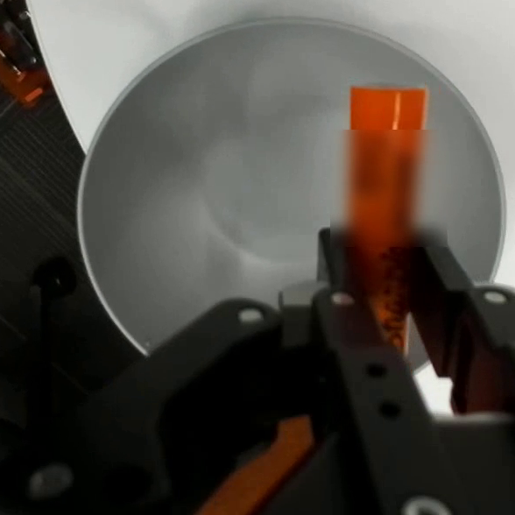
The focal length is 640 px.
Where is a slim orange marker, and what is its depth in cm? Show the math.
Location: (386, 109)
Endpoints: (349, 217), (413, 219)
Span in pixels = √((413 - 349)² + (219 - 217)²) = 64 px
True span ≈ 1.6 cm
Distance from the camera = focal length · true span / span in pixels = 640 · 1.6 / 64 = 16.0 cm
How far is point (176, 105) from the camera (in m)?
0.268
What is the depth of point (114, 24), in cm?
28.9
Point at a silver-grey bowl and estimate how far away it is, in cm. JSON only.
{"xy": [211, 192], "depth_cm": 31.0}
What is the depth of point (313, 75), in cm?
28.9
